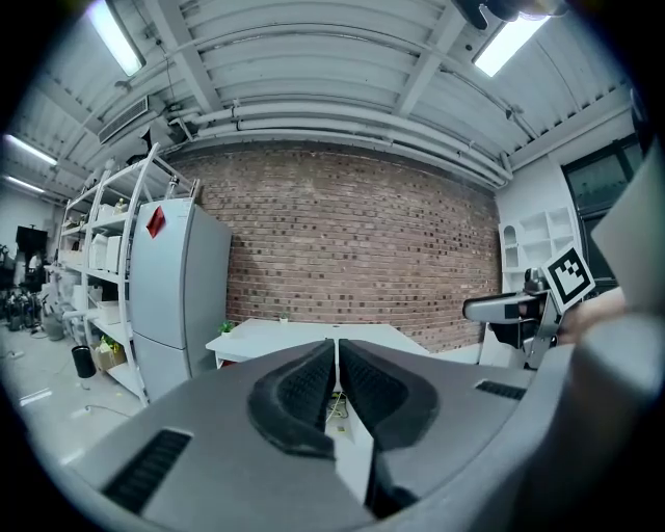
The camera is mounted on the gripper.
Give an estimate of the distance between pixel (380, 331) and pixel (204, 329). (Unit: m) Use a full sentence. Answer: The segment joining pixel (380, 331) and pixel (204, 329) has a length of 1.26 m.
Estimate how far pixel (294, 162) lies from pixel (458, 249) in the physical scene. (Unit: m) Use a full sentence. Answer: The straight-line distance between pixel (458, 249) and pixel (294, 162) is 1.99 m.
How far from the camera would you say pixel (459, 168) is (m)? Use a full sentence. Answer: Pixel (459, 168) has a depth from the camera of 1.42 m.
